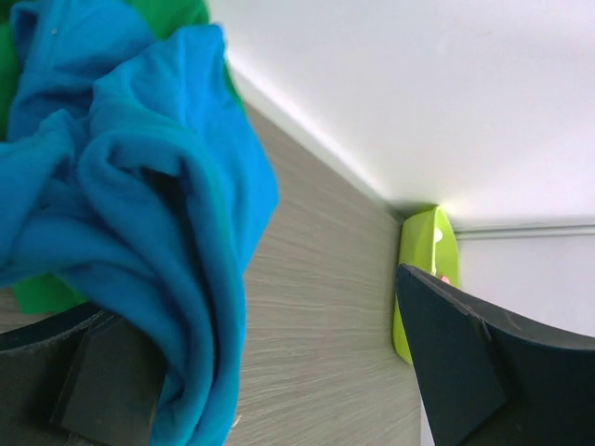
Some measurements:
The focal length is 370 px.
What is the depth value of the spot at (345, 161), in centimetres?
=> The range from the camera to the spot at (345, 161) is 60.4 cm.
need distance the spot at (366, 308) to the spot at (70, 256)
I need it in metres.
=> The spot at (366, 308) and the spot at (70, 256) are 0.576 m apart.
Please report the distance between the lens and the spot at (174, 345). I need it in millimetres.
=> Looking through the camera, the spot at (174, 345) is about 108 mm away.
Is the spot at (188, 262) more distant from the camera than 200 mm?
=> No
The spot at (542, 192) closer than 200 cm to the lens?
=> Yes
